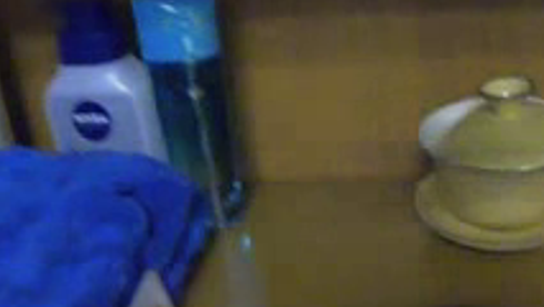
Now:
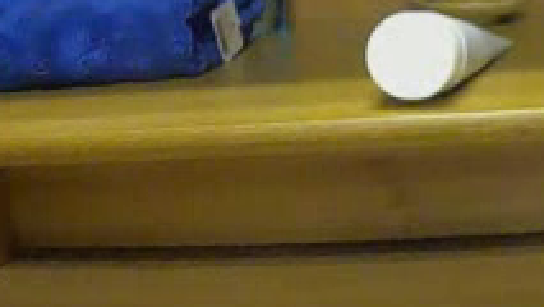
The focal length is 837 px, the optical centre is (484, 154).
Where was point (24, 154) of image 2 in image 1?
out of view
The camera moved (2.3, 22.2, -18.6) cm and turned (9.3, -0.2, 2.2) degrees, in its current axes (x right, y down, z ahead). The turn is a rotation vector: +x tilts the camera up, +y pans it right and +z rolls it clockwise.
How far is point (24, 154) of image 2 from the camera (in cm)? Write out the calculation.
Match in image 1: out of view, so can't triangulate
Depth ≈ 32.1 cm
